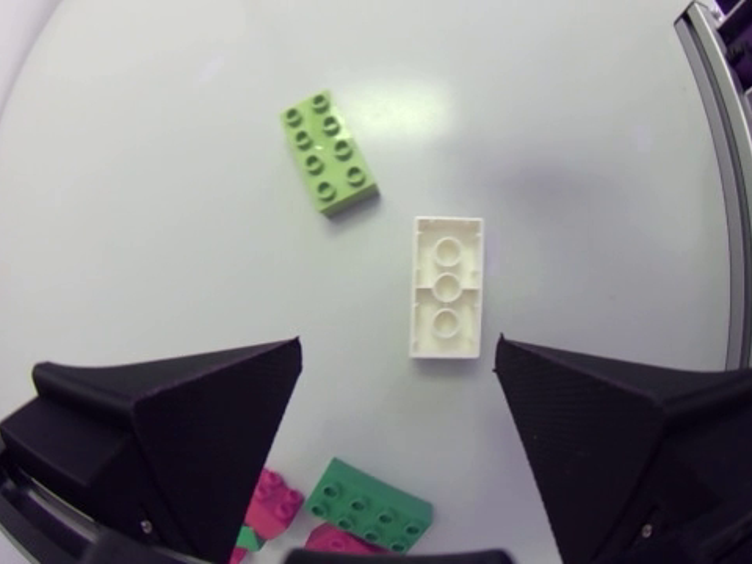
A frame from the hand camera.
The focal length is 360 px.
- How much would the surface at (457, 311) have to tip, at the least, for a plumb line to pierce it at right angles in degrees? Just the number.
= 7
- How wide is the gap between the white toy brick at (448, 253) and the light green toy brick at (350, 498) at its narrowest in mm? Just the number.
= 71
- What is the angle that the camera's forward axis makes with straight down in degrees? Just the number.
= 7
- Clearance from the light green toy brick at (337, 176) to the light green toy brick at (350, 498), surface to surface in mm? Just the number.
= 126
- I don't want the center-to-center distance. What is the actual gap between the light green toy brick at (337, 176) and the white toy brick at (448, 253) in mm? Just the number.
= 25
